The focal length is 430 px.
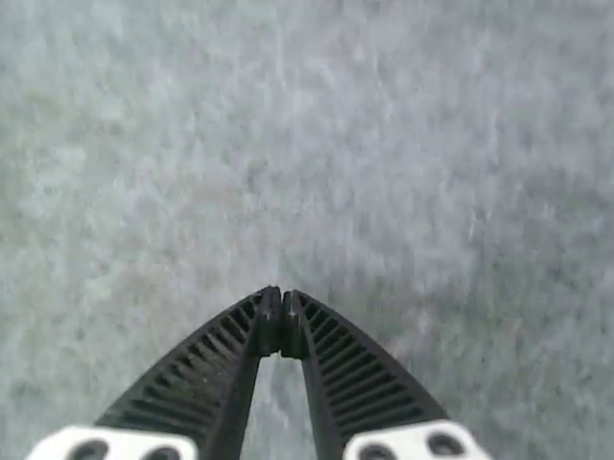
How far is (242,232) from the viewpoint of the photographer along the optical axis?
16.0 centimetres

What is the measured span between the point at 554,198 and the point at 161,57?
0.532 feet

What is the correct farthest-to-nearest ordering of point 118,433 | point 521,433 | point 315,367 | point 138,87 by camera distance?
point 138,87 > point 521,433 > point 315,367 > point 118,433

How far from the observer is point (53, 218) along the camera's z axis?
0.553 feet

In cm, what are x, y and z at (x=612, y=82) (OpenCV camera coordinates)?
(11.7, -5.4, 16.4)

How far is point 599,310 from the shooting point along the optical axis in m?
0.14

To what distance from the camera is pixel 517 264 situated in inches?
5.91

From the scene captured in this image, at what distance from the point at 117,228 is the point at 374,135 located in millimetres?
103

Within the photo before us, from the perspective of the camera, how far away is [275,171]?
165 millimetres

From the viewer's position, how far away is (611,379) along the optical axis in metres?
0.14

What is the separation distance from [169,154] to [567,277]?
5.92 inches

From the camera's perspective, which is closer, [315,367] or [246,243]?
[315,367]

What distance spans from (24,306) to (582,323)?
19.5cm

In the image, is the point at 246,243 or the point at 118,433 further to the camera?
the point at 246,243

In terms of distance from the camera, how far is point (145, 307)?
157mm

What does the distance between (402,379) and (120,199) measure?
12.5 centimetres

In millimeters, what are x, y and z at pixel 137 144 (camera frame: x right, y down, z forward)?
(-65, -32, 173)

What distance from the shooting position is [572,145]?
0.16m

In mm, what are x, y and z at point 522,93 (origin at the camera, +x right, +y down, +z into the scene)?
(83, -50, 166)

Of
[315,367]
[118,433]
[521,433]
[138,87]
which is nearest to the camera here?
[118,433]

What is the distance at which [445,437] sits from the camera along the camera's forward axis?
75mm

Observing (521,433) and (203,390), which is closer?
(203,390)

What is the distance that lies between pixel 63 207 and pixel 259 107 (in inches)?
3.35
